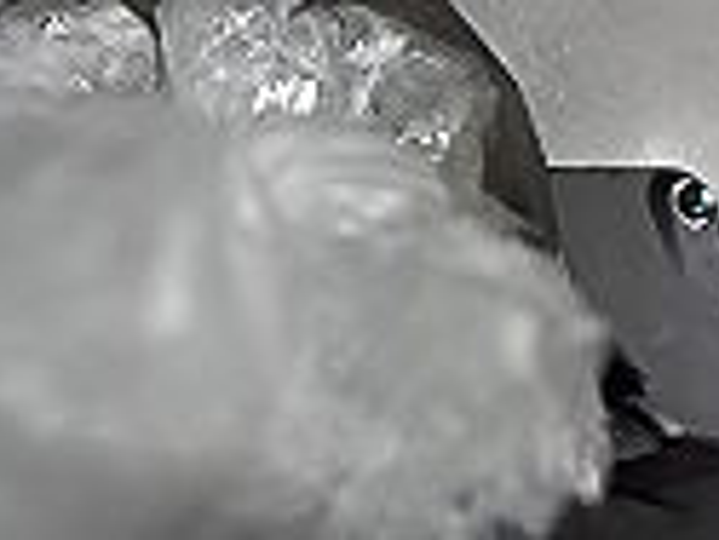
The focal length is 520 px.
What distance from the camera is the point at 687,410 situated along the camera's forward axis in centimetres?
50.0

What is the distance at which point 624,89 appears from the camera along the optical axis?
864 millimetres

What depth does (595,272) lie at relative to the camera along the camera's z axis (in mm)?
521

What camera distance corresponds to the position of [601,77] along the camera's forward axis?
2.814ft

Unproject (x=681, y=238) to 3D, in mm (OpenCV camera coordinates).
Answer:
(360, -35, 551)

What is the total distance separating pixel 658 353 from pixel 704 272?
117 mm

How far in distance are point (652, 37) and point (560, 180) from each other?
23.10 inches

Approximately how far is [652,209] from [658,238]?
34 millimetres

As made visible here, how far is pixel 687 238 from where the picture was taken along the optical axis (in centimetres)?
55.2

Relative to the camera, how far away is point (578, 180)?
54.3cm

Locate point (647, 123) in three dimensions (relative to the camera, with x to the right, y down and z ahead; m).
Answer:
(0.503, -0.257, 0.868)

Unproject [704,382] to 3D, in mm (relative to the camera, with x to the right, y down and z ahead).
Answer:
(363, 118, 517)

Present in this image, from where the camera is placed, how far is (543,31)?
0.870 m

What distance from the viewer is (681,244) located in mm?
549

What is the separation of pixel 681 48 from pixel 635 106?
0.479ft

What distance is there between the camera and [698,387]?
514mm
